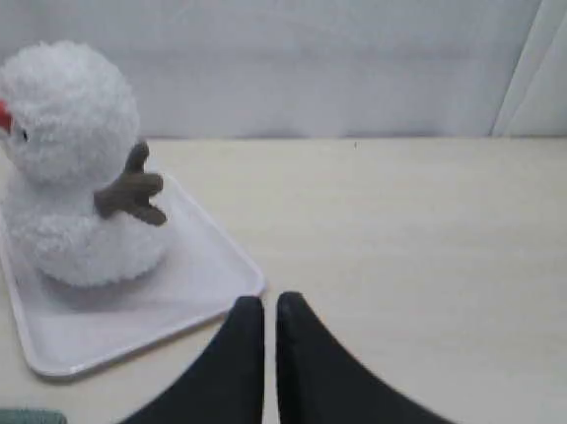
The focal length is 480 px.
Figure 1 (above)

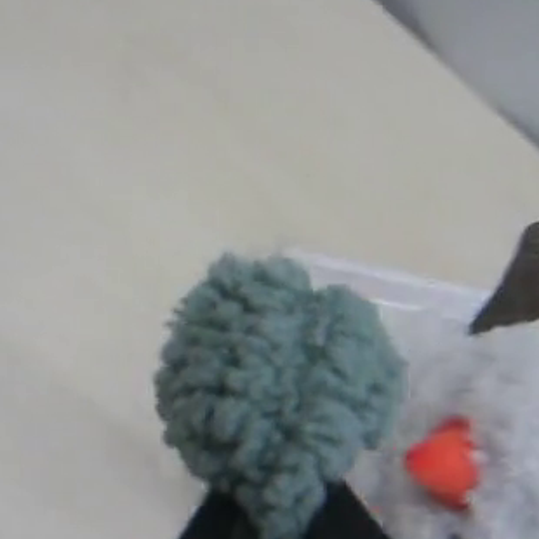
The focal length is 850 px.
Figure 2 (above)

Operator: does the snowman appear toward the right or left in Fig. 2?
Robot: right
